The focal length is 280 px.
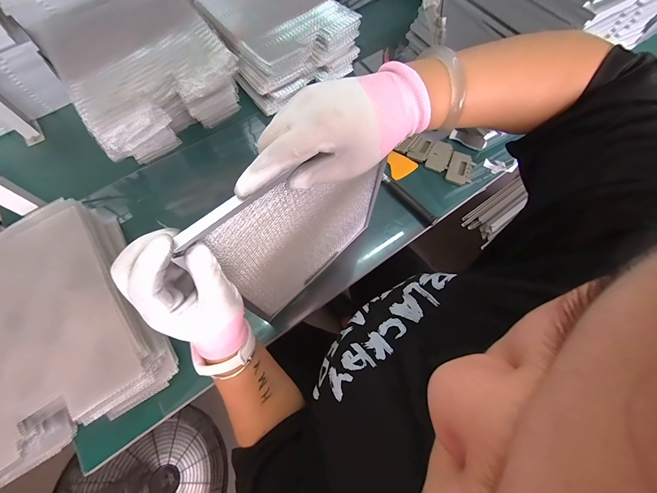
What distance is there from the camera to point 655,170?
21.0 cm

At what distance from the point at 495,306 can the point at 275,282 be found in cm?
32.4

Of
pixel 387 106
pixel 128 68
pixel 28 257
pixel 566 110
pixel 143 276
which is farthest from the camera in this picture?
pixel 128 68

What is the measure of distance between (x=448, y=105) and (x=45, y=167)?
101.4cm

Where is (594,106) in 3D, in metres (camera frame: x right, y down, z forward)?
(0.230, -0.122, 0.246)

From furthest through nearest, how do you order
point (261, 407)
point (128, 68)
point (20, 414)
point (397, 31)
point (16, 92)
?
point (397, 31), point (16, 92), point (128, 68), point (20, 414), point (261, 407)

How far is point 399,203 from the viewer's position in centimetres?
64.2

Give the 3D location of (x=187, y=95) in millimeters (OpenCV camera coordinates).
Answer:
(-267, -286, 537)

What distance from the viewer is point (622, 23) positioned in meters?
0.469

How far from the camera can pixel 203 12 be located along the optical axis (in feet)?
2.305

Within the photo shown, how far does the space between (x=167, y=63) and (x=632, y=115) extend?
65.9cm

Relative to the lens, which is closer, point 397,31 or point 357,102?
point 357,102

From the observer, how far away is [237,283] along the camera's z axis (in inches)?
17.16

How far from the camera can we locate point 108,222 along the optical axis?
1.863 ft

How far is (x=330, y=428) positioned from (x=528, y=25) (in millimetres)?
669

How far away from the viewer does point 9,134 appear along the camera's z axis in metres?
0.685

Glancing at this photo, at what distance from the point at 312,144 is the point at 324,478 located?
0.269m

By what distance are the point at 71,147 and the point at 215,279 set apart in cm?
87.4

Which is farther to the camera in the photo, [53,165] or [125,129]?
[53,165]

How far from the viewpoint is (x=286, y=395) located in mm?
358

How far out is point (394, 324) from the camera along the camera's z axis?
336 millimetres

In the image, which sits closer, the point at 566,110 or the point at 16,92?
the point at 566,110

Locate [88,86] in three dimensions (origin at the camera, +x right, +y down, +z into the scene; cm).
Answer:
(-42.1, -28.0, 49.7)
